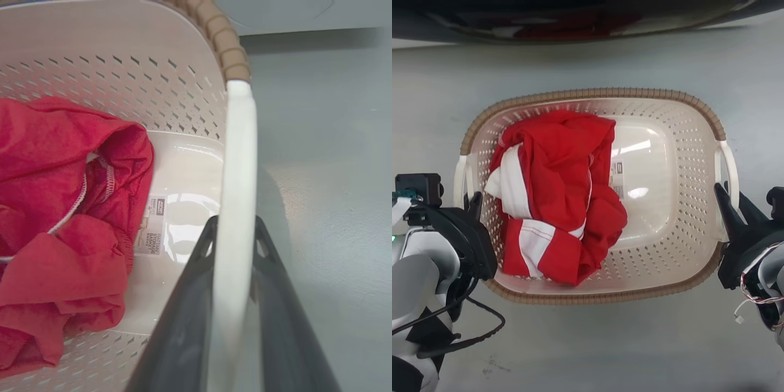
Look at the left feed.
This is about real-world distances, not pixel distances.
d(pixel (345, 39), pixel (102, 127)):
22.8 cm
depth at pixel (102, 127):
23.2 cm
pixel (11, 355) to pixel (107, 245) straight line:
9.3 cm
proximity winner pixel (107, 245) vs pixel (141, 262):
Pixel (107, 245)
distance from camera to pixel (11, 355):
18.6 cm
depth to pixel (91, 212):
24.0 cm
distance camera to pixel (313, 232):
21.5 cm
